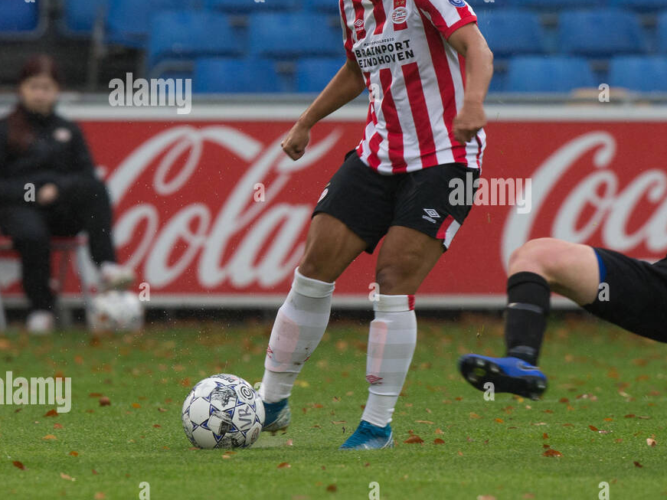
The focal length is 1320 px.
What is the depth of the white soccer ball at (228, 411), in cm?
492.2
